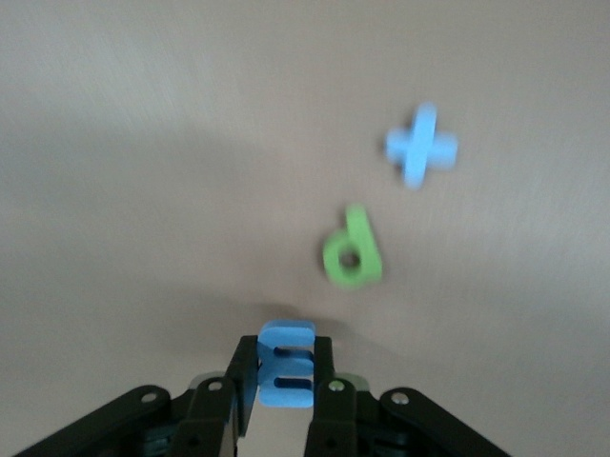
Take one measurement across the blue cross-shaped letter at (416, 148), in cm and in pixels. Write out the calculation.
Real size ~ 2.3 cm
Endpoints: (396, 163), (441, 132)
Size in the image = sqrt((441 - 396)**2 + (163 - 132)**2) = 55 px
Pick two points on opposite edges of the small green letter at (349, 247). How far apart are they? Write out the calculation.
Real size ~ 2.3 cm
Endpoints: (323, 256), (373, 239)
Size in the image = sqrt((373 - 323)**2 + (256 - 239)**2) = 53 px
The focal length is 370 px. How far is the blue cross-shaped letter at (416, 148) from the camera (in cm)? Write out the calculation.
Distance from the camera = focal length * real size / size in the image = 370 * 2.3 / 55 = 15.5 cm
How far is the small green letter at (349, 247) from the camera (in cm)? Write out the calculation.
Distance from the camera = focal length * real size / size in the image = 370 * 2.3 / 53 = 16.1 cm
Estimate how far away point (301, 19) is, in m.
0.157
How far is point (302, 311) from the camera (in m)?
0.175
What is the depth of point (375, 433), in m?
0.107
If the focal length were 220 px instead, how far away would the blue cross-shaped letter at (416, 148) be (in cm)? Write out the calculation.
Distance from the camera = focal length * real size / size in the image = 220 * 2.3 / 55 = 9.2 cm
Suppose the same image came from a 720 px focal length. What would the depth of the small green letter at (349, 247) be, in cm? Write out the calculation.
Distance from the camera = focal length * real size / size in the image = 720 * 2.3 / 53 = 31.2 cm
